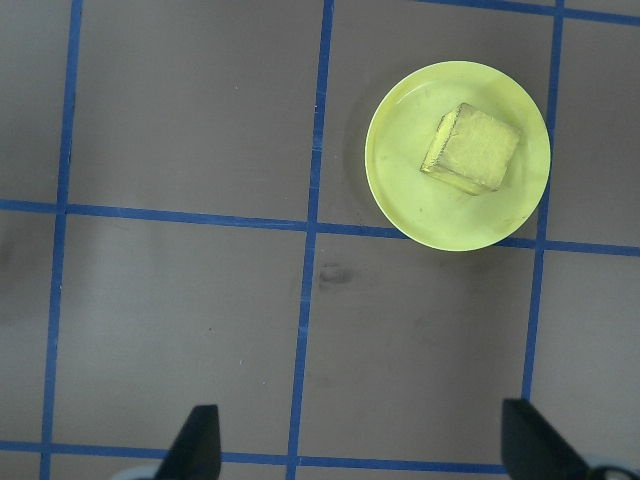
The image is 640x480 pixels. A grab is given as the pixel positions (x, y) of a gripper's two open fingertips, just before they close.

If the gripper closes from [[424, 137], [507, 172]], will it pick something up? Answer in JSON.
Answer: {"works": true}

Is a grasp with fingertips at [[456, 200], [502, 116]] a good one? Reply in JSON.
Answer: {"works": true}

